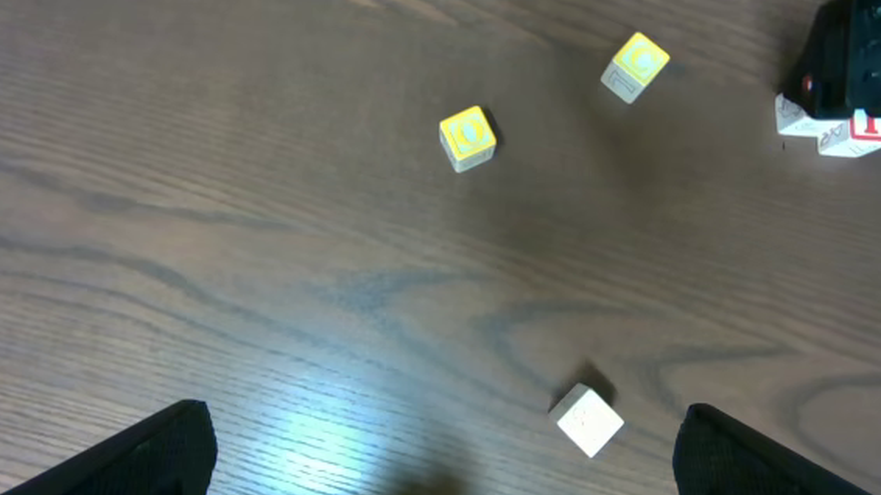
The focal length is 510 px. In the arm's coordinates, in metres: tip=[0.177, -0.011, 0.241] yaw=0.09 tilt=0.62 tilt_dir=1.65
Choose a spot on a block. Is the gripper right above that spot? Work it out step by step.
Block: at (582, 414)
Where the gripper would land: (434, 360)
Gap right in the picture ≈ 0.093 m
Gap up in the picture ≈ -0.030 m
Picture right, in the arm's axes = (cos(yaw), sin(yaw)) = (cos(0.09), sin(0.09)) = (0.996, 0.090)
Picture up, in the arm's axes = (-sin(yaw), cos(yaw)) = (-0.090, 0.996)
Move = gap right × picture right + gap up × picture up = 0.093 × (0.996, 0.090) + (-0.030) × (-0.090, 0.996) = (0.095, -0.022) m
Target = tip + move = (0.177, -0.011) + (0.095, -0.022) = (0.272, -0.033) m
Distance to move = √(0.095² + (-0.022)²) = 0.098 m
Lined up (within 0.02 m)? 0.098 ≥ 0.02, so no
